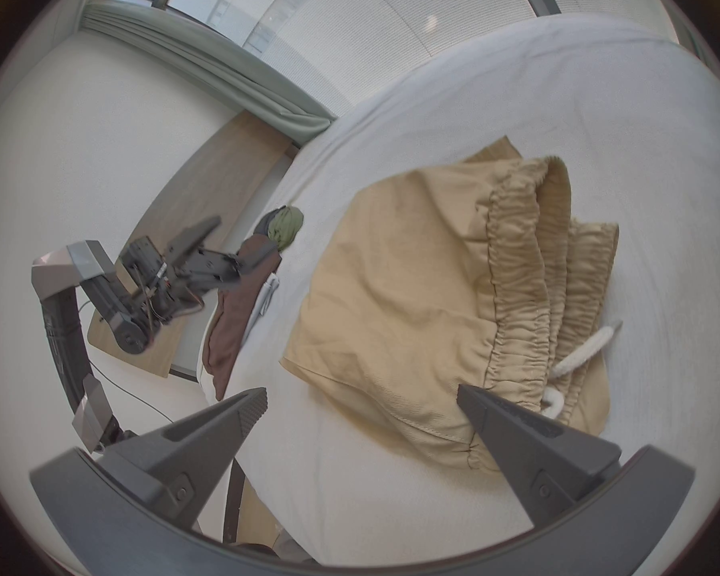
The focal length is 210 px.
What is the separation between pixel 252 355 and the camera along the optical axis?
35.1 centimetres

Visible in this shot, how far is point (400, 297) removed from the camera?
153mm

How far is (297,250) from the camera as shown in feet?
1.362

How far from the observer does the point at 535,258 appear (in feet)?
0.307

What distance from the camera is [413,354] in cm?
12.5

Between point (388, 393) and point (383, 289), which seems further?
point (383, 289)

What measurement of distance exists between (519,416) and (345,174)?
47.3 cm

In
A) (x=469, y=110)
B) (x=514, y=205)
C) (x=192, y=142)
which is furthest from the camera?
(x=192, y=142)

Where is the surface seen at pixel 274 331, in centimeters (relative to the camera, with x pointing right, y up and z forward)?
(-14.3, -7.2, 33.1)

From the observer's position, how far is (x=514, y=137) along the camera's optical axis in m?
0.161

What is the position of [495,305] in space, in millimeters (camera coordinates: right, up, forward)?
(84, -11, 115)

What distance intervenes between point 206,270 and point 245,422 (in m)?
0.223

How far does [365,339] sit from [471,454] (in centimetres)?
10.2

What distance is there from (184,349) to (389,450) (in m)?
0.987

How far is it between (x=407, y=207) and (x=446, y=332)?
0.124 m

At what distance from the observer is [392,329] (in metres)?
0.145

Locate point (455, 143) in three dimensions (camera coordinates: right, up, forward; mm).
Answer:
(125, 188, 223)

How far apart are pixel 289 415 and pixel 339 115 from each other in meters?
1.523

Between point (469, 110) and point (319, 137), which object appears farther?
point (319, 137)

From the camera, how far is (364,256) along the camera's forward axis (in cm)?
19.4

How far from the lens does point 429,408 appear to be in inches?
3.97

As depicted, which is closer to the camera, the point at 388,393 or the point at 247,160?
the point at 388,393

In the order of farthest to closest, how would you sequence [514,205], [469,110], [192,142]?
1. [192,142]
2. [469,110]
3. [514,205]
